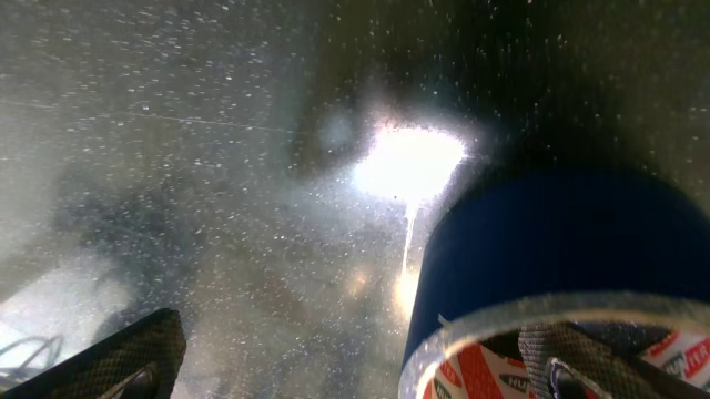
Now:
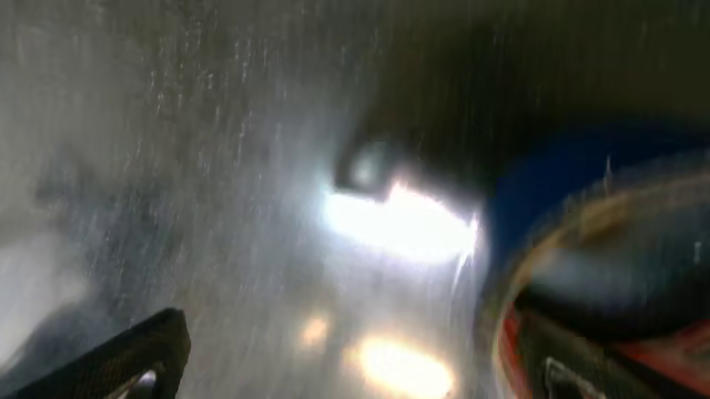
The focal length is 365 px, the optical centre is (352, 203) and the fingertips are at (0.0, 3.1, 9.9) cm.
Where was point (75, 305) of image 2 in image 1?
[119, 315]
